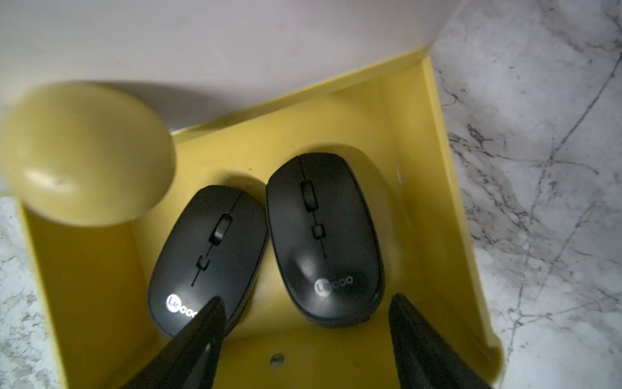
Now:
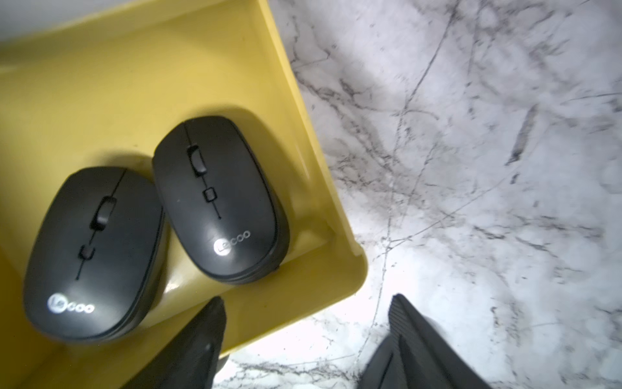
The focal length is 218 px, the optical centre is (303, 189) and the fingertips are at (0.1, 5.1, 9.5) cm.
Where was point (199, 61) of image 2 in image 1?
[322, 105]
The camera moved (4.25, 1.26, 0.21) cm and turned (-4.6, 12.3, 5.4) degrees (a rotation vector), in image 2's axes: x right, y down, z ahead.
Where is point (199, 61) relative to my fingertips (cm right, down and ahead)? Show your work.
Match in image 1: (322, 105)
Lens distortion: small
Corrected for the turn = (322, 105) rotated by (4.6, -12.3, -5.4) degrees = (266, 84)
Shift in x = 266 − 199 = 67 px
Pixels from centre = 266 − 303 = -37 px
Depth = (focal length × move right − pixels from centre × move ahead) / shift = (218 × 4.25 − (-37) × 0.21) / 67 = (926.5 − (-7.77)) / 67 = 934.27 / 67 = 13.9 cm
Right of the camera ≈ -6.7 cm
Down from the camera ≈ -7.6 cm
From the fingertips = (right, down, depth) − fingertips = (-6.7, -7.6, 13.9) − (0.1, 5.1, 9.5) = (-6.8, -12.7, 4.4) cm
Is that point where the fingertips would close? no
